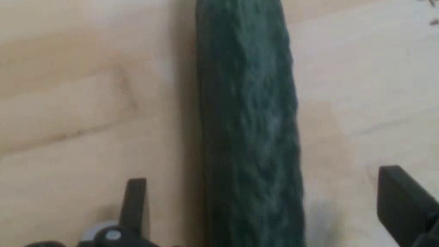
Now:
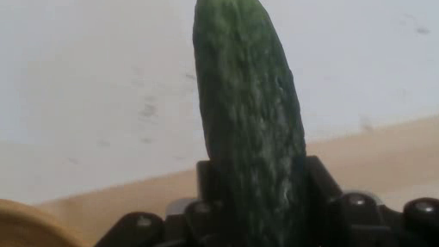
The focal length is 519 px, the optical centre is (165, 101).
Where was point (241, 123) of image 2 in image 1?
moved
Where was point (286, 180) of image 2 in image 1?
moved
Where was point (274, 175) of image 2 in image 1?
moved
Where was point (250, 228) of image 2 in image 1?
moved
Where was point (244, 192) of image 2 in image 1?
moved
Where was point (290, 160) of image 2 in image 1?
moved
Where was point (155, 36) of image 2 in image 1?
out of view
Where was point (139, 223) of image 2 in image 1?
on the gripper
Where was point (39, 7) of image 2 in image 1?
out of view
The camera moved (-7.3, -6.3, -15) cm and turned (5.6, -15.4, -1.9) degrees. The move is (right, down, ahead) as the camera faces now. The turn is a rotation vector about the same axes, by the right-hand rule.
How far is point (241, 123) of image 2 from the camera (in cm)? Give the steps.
Same point in image 1: it moved, so can't triangulate
Depth by eye ≈ 15.7 cm
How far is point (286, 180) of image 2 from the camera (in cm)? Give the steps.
Same point in image 1: it moved, so can't triangulate
Depth by eye ≈ 15.3 cm
